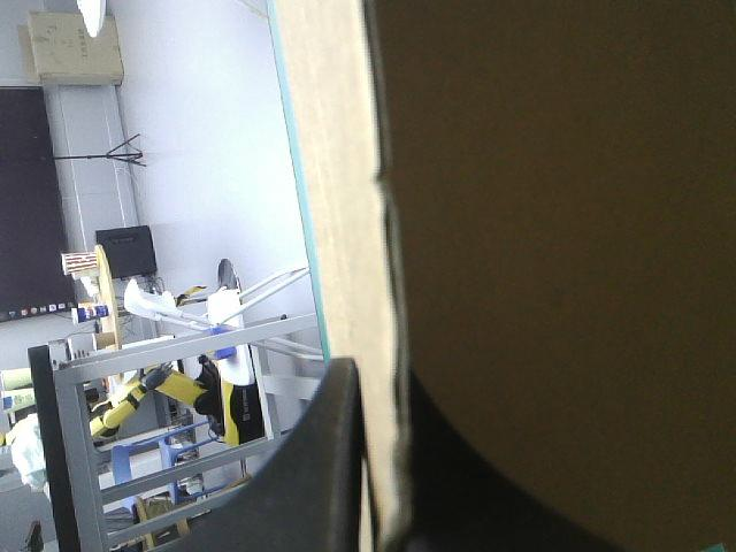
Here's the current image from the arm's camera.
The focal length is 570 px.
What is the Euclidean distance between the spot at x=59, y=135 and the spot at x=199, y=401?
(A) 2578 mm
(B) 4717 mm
A
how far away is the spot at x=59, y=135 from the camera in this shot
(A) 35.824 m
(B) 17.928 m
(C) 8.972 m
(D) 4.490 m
D
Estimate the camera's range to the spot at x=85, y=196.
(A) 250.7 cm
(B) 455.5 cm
B
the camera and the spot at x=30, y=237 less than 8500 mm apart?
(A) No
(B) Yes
B
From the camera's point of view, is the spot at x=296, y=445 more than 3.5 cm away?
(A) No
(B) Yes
B
